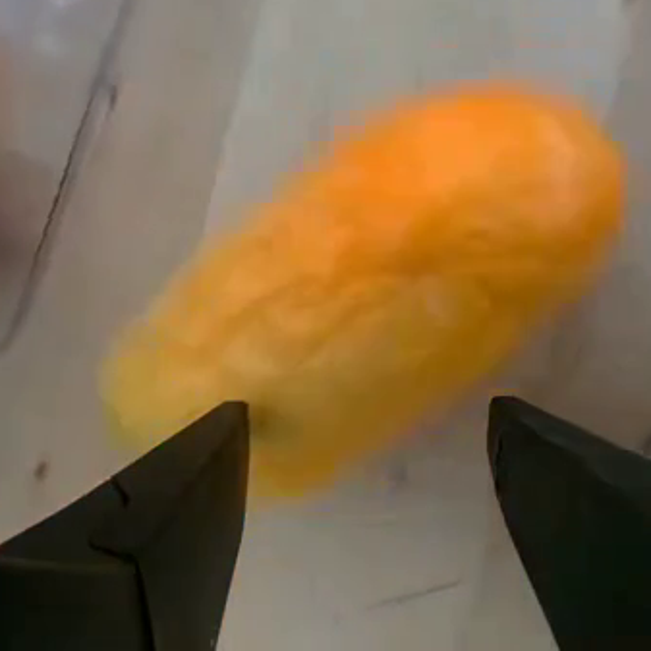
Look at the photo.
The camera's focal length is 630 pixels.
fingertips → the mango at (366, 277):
1.0 inches
